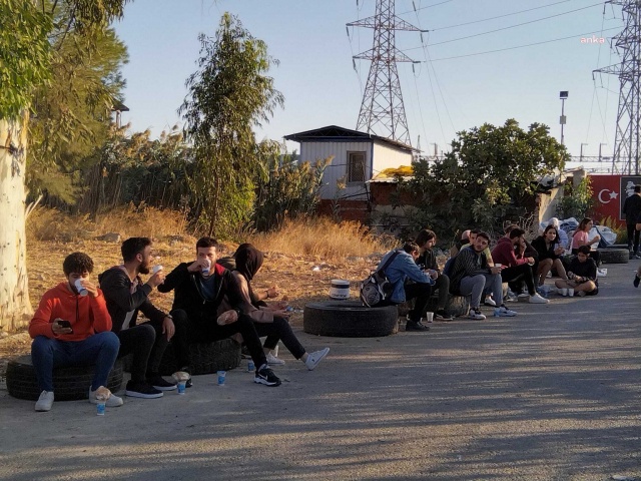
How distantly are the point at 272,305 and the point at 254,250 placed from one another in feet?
2.20

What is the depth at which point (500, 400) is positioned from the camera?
23.5 ft

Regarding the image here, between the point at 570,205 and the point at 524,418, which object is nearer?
the point at 524,418

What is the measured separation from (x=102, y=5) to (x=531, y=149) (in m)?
17.5

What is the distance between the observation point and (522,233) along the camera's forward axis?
14250 mm

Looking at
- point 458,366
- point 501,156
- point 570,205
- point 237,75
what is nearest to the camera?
point 458,366

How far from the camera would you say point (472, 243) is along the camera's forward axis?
42.0 feet

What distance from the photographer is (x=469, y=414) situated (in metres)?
6.68

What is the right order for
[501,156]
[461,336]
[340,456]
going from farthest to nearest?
[501,156] → [461,336] → [340,456]

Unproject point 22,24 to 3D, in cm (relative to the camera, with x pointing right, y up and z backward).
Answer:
(-297, 215, -799)

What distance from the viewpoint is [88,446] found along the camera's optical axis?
18.9ft

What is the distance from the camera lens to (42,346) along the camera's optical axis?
6.70 meters

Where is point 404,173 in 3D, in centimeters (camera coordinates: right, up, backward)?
(307, 244, -2939)

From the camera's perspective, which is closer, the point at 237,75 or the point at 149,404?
the point at 149,404

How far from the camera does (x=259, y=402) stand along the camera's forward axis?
713cm

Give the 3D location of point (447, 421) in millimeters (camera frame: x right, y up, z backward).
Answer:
(1025, -1463, -6480)

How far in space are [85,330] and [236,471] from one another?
2356 mm

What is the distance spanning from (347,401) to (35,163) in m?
14.0

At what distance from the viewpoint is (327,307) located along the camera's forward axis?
36.2ft

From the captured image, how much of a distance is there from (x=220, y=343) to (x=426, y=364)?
2.31 metres

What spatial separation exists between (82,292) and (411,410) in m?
2.94

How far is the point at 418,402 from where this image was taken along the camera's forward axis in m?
7.12
